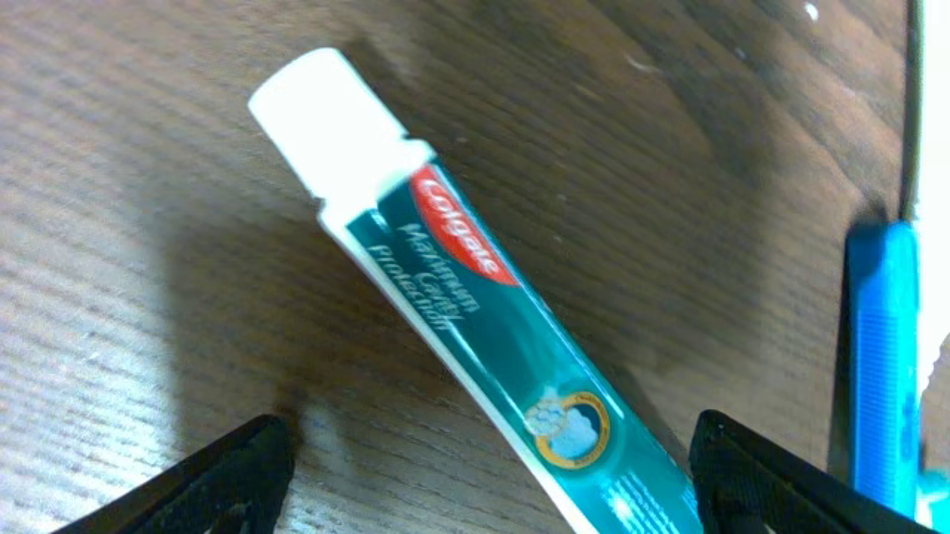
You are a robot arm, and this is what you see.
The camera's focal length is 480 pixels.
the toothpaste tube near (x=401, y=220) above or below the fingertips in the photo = Above
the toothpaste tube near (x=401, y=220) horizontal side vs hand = Left
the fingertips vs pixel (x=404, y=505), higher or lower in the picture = Higher
